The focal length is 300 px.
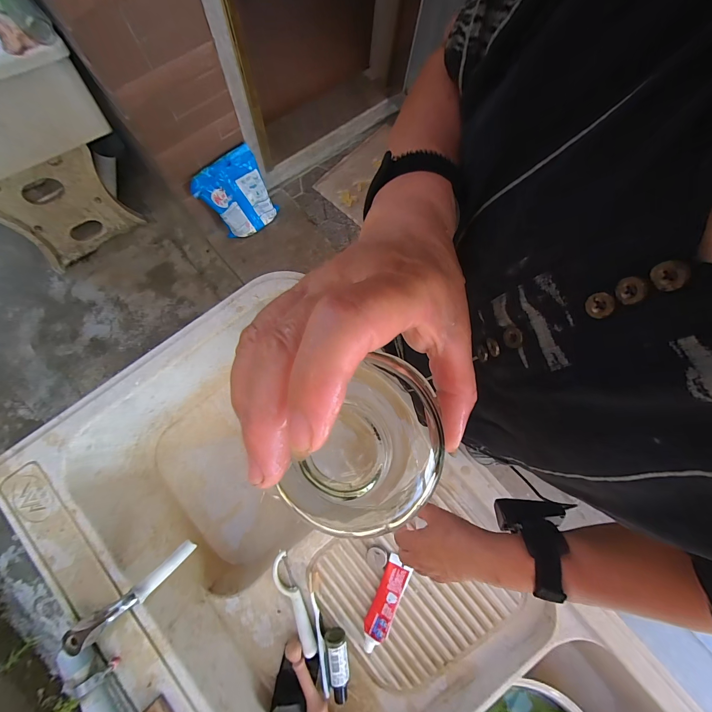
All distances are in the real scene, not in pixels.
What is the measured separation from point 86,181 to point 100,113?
1.133 feet

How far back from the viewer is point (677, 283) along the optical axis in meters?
0.141

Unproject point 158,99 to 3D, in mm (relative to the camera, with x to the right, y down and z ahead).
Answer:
(-571, -743, 875)

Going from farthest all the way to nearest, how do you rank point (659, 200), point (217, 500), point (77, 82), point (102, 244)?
point (102, 244)
point (77, 82)
point (217, 500)
point (659, 200)

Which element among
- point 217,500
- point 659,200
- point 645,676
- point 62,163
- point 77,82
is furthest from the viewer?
point 62,163

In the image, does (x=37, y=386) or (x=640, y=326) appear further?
(x=37, y=386)

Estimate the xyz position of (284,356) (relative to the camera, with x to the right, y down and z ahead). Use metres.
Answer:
(-0.023, 0.000, 0.097)

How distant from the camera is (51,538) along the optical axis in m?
0.428

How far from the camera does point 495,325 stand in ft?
0.708

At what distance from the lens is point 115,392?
0.479 m

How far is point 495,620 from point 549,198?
1.968 feet

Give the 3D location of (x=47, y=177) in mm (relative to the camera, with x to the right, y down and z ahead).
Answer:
(-1111, -643, 1087)

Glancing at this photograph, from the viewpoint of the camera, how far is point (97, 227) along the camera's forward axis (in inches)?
52.61

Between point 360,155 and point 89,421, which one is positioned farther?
point 360,155

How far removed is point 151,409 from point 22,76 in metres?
0.940

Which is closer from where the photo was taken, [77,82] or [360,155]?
[77,82]

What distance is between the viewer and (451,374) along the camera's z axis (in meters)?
0.140

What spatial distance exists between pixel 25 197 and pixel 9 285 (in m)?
0.477

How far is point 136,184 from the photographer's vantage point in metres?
1.457

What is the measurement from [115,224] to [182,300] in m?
0.464

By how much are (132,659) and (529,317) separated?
624 mm

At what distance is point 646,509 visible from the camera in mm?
174

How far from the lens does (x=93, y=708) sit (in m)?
0.366
